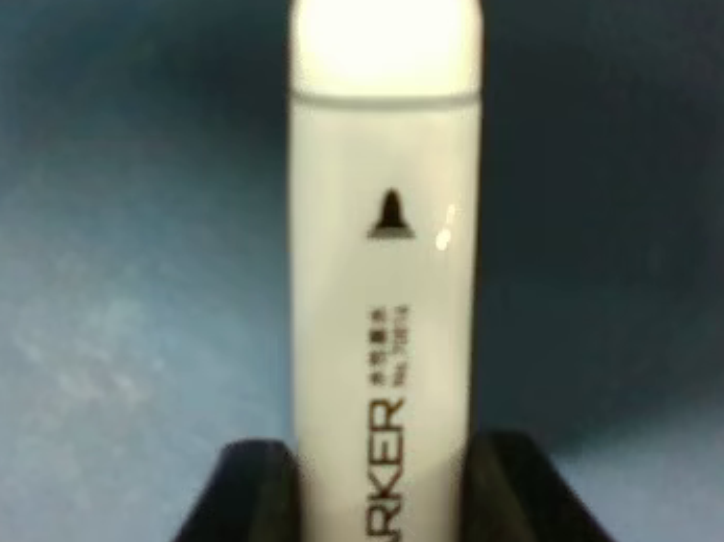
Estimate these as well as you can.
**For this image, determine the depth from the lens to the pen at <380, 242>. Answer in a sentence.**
The pen at <380, 242> is at a depth of 10.1 cm.

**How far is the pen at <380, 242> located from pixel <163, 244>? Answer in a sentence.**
The Euclidean distance from the pen at <380, 242> to pixel <163, 244> measures 4.0 cm.

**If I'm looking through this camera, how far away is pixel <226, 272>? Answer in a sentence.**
Measured from the camera, pixel <226, 272> is 13.4 cm away.

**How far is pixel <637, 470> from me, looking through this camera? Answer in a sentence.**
Looking through the camera, pixel <637, 470> is about 13.9 cm away.

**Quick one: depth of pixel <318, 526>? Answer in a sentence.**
Pixel <318, 526> sits 10.6 cm from the camera.

